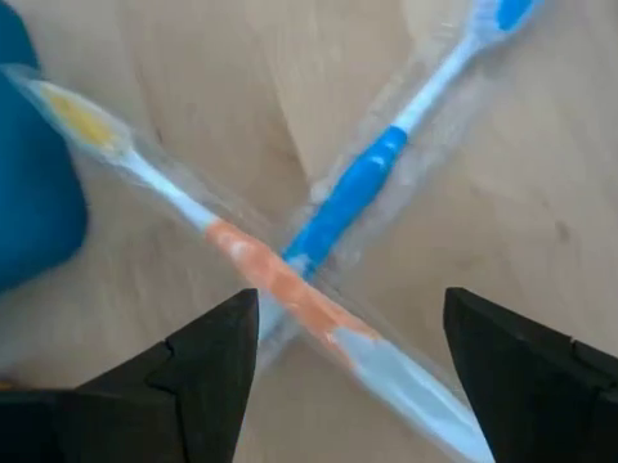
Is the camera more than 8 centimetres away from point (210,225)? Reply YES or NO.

YES

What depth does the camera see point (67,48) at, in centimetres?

15.9

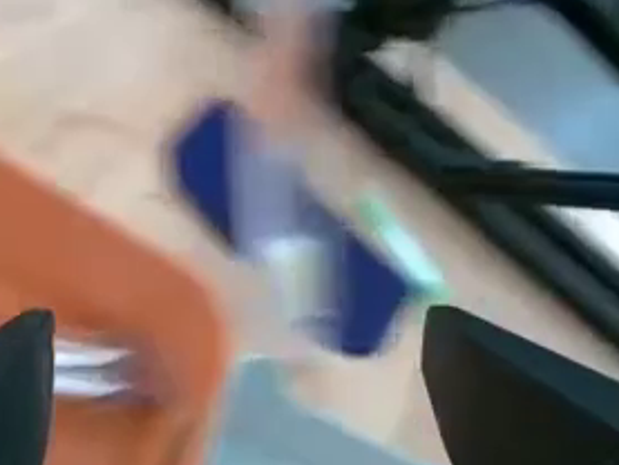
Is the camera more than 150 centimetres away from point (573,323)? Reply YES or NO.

NO

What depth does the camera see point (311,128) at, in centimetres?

55.3

